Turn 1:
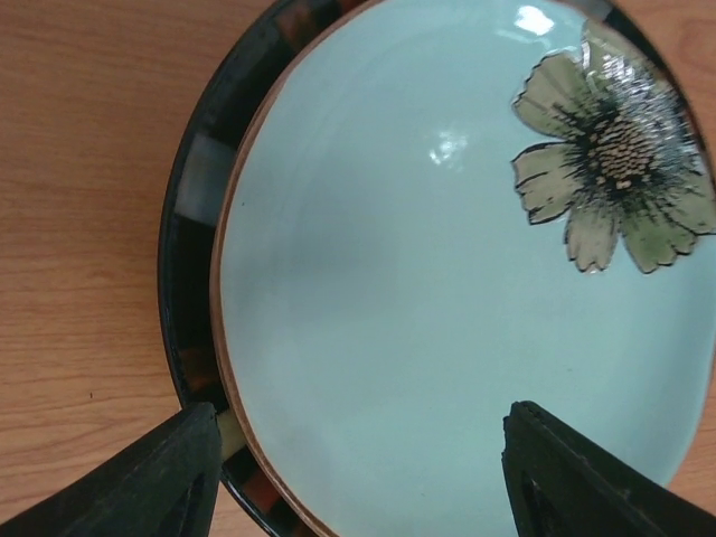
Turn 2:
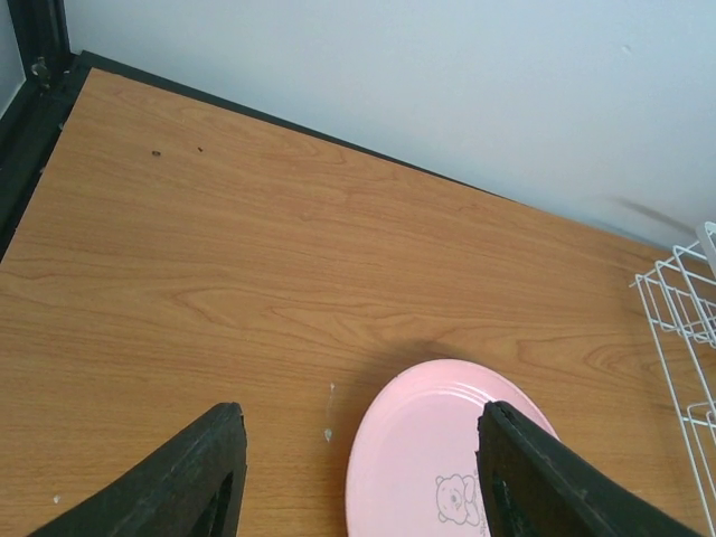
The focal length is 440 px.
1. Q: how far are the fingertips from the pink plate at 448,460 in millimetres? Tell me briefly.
269 mm.
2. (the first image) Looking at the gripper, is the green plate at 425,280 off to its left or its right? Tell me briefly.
The green plate at 425,280? right.
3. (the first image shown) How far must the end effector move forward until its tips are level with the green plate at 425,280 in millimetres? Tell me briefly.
I'd say 73 mm.
